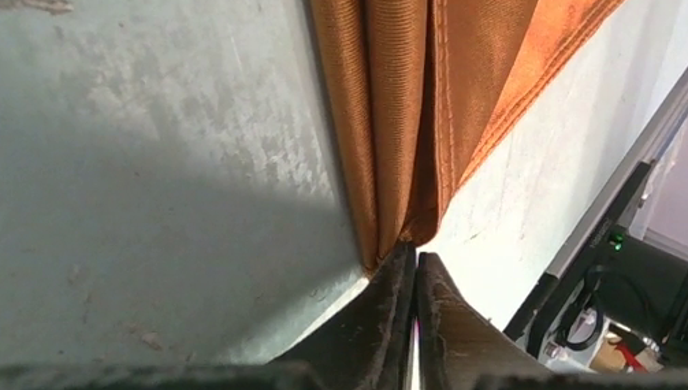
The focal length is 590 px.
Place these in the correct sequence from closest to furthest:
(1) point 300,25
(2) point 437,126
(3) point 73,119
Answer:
(3) point 73,119 < (1) point 300,25 < (2) point 437,126

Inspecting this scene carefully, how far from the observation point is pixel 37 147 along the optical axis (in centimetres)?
7.1

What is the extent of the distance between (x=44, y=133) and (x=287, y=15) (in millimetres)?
39

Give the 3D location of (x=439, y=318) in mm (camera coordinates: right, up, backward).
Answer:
(16, -20, -96)

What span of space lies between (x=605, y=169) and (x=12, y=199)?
349 millimetres

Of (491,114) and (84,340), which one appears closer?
(84,340)

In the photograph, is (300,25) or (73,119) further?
(300,25)

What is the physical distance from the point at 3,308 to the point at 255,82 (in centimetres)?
4.5

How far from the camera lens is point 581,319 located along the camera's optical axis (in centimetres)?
40.5

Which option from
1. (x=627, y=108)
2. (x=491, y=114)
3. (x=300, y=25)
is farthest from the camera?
(x=627, y=108)

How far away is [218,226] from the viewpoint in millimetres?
100

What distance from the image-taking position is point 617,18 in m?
0.24

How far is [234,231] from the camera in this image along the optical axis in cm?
10.4

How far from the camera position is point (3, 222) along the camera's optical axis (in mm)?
72

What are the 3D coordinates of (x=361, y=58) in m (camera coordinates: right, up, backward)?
(0.004, 0.025, -0.108)

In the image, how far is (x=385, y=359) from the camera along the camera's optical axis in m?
0.08

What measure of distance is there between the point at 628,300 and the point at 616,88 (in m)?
0.17

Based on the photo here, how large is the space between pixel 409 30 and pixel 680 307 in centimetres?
35.5

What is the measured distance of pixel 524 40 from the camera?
0.17m

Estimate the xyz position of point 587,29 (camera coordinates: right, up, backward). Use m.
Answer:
(0.088, 0.060, -0.203)

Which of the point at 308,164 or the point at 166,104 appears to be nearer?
the point at 166,104

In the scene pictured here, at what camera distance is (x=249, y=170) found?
0.10m

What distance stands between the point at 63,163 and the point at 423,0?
68 millimetres
